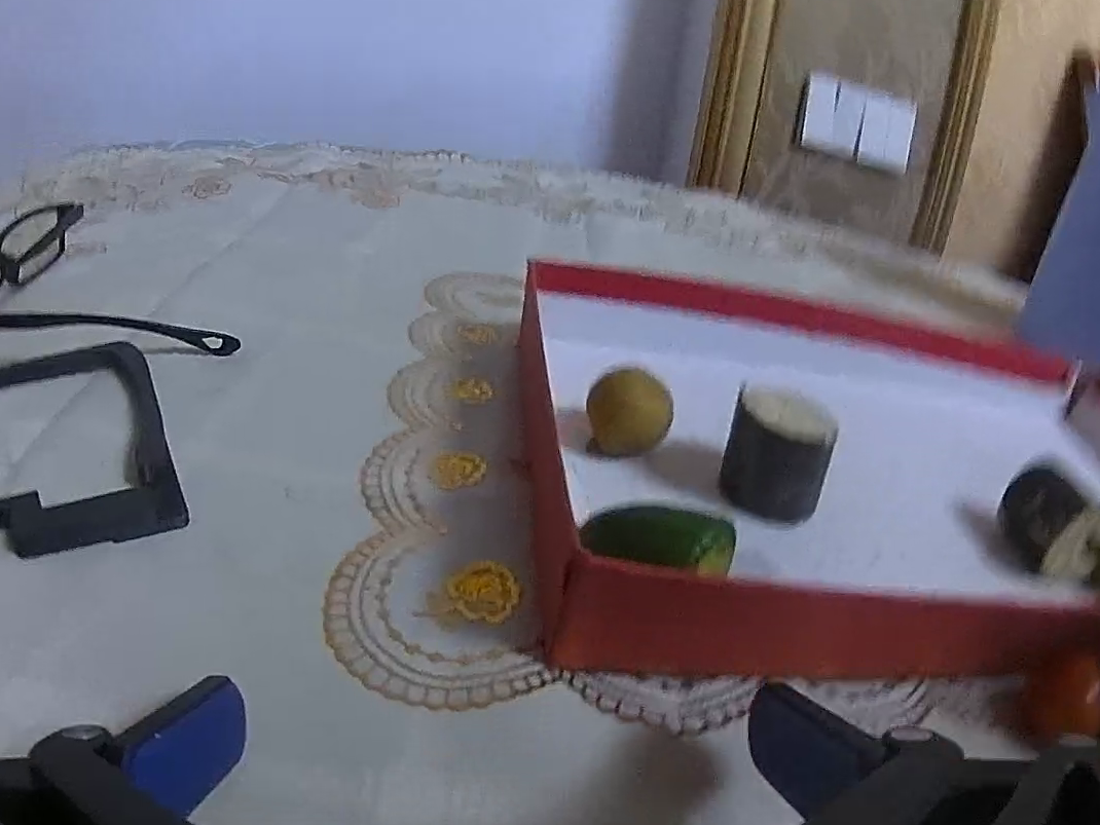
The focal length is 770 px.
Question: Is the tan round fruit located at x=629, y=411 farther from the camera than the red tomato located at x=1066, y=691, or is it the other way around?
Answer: That's the tan round fruit.

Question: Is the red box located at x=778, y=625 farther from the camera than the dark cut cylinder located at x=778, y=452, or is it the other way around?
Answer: That's the dark cut cylinder.

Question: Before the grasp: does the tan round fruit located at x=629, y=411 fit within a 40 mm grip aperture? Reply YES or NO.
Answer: YES

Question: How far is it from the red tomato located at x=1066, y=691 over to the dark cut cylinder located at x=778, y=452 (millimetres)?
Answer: That's roughly 107 mm.

